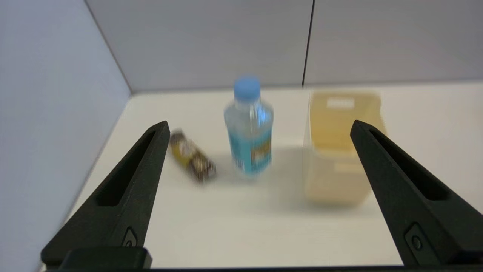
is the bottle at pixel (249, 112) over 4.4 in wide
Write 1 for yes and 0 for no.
0
